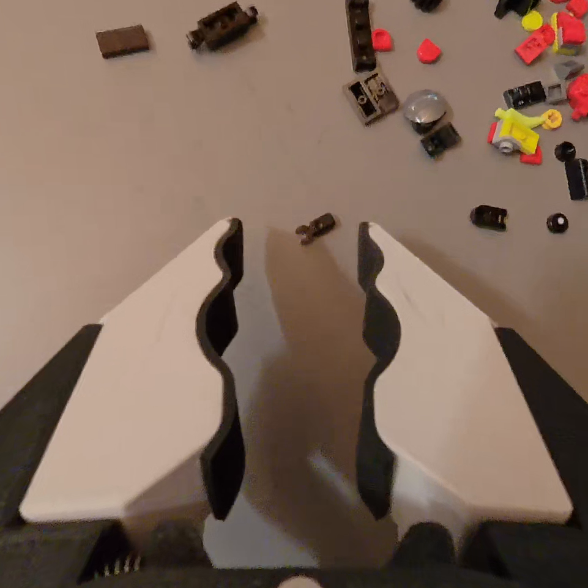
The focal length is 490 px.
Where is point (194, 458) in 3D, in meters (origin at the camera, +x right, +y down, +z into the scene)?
(-0.014, 0.023, 0.071)

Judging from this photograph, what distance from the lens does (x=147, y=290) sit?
4.10 inches

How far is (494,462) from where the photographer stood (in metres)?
0.070

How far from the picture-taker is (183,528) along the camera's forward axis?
63 mm

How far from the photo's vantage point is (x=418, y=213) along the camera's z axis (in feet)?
0.601

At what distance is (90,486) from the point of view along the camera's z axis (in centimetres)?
6.8

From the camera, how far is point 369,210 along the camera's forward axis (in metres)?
0.180

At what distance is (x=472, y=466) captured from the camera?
6.9cm

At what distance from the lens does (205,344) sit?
9.0 cm

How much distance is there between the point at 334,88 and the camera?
0.594 ft
